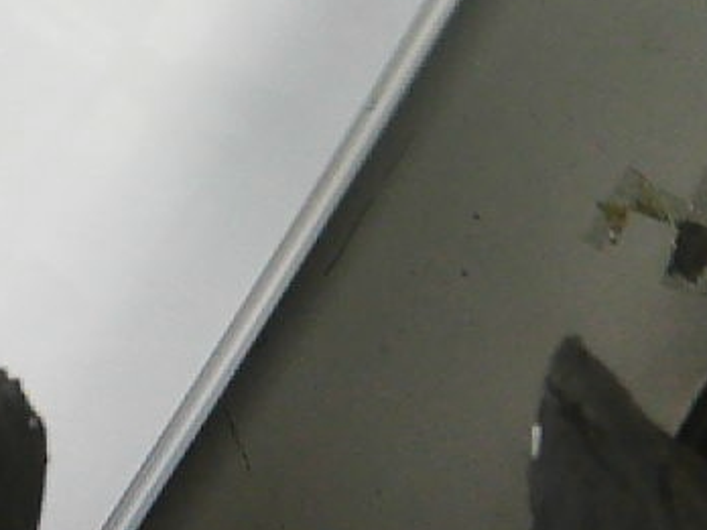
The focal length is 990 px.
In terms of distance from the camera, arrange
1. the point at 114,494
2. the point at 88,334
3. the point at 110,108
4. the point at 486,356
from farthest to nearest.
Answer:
the point at 486,356 > the point at 114,494 > the point at 88,334 > the point at 110,108

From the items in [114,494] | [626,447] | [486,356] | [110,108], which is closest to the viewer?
[626,447]

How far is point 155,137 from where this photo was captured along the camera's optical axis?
41.4 cm

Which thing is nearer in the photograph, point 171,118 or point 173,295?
point 171,118

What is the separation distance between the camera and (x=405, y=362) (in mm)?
1118

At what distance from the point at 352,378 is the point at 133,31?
2.535 ft

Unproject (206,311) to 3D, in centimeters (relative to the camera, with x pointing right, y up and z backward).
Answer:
(-6.9, -2.2, -46.2)

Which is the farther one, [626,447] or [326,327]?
[326,327]

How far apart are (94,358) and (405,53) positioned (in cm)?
20.9

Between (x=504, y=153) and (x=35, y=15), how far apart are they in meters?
0.833

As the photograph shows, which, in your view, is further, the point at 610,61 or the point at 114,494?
the point at 610,61

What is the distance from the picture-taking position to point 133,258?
0.427 metres

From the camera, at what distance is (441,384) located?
1105mm

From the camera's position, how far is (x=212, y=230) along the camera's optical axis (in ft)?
1.472

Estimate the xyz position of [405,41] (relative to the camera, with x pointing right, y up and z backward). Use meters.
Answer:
(0.025, 0.110, -0.487)

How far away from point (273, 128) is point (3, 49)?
13.3 centimetres

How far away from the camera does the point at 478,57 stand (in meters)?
1.170

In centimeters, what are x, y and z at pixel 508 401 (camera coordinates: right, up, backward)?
(16.5, -14.4, -108.7)

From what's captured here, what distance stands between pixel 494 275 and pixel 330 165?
0.659m

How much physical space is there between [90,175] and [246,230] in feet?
0.284

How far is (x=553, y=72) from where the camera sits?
1150 mm

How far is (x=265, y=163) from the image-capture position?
45.6cm

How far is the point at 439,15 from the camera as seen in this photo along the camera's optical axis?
0.495 meters
